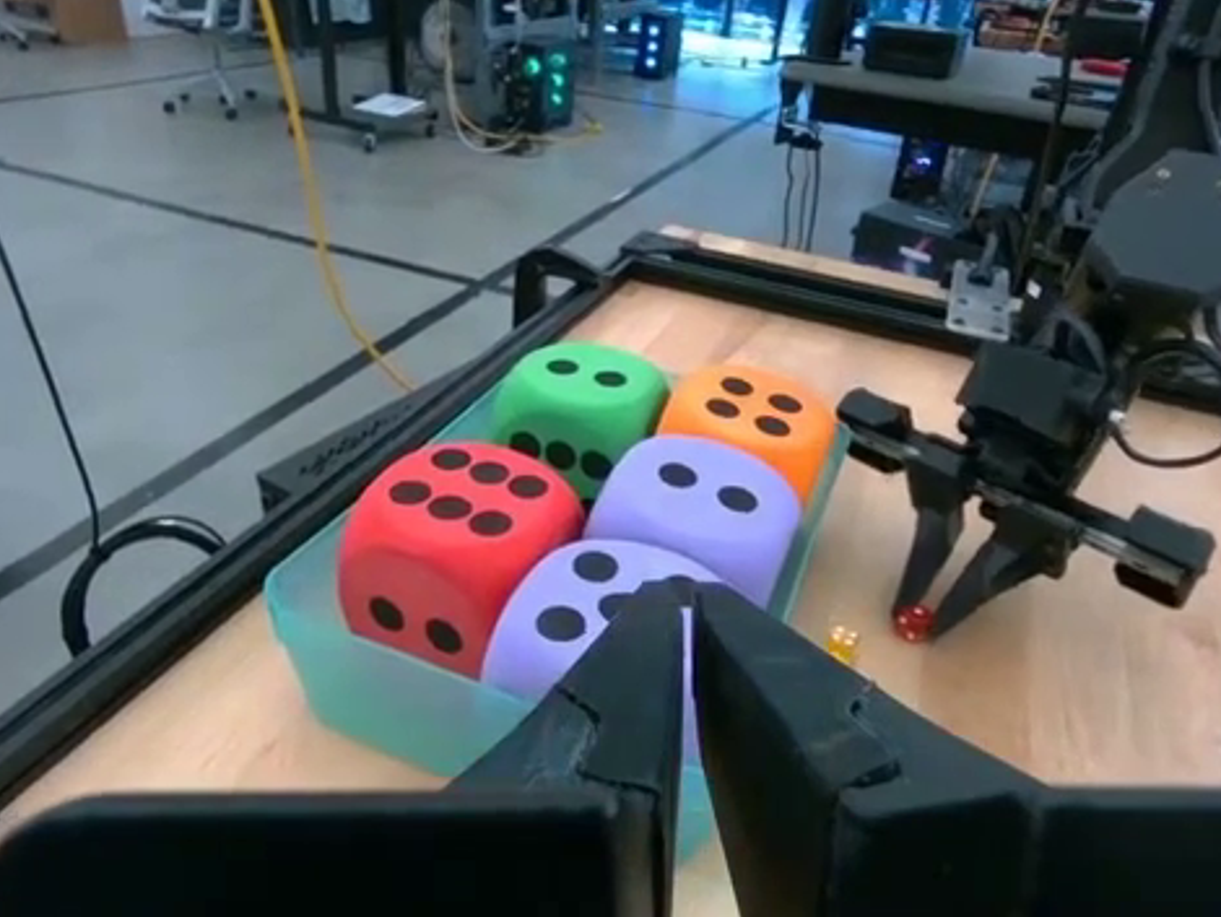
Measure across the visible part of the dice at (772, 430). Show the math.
Physical size: about 8.3 cm
Edges: (678, 383), (826, 457)
Size in pixels = sqrt((826 - 678)^2 + (457 - 383)^2) = 165 px
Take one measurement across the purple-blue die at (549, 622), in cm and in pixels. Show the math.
Physical size: about 7.8 cm
Edges: (485, 665), (660, 549)
Size in pixels = sqrt((660 - 485)^2 + (665 - 549)^2) = 210 px
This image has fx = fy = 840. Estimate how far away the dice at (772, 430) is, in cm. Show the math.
Distance from the camera = focal length * physical size / size in pixels = 840 * 8.3 / 165 = 42.3 cm
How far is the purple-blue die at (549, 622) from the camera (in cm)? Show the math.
Distance from the camera = focal length * physical size / size in pixels = 840 * 7.8 / 210 = 31.2 cm
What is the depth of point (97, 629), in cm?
132.6
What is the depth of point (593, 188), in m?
3.860
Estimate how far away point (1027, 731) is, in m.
0.364
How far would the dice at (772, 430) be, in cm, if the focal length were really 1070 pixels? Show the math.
Distance from the camera = focal length * physical size / size in pixels = 1070 * 8.3 / 165 = 53.8 cm
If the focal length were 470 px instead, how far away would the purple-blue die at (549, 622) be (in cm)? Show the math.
Distance from the camera = focal length * physical size / size in pixels = 470 * 7.8 / 210 = 17.5 cm
